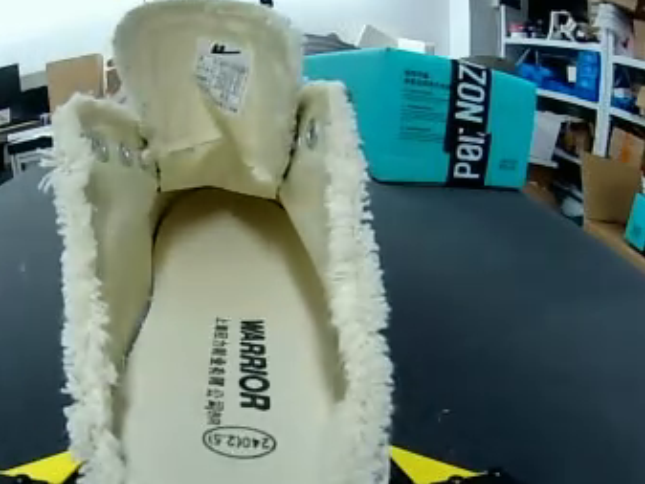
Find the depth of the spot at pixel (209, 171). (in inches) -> About 6.3 inches from the camera.
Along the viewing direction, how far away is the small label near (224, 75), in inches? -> Looks like 5.5 inches.
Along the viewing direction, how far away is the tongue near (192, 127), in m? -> Estimated at 0.149 meters.
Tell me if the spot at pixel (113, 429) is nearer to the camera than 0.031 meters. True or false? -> False
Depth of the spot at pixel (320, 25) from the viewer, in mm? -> It's 3051 millimeters away.
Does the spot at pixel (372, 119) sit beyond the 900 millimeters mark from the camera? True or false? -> False
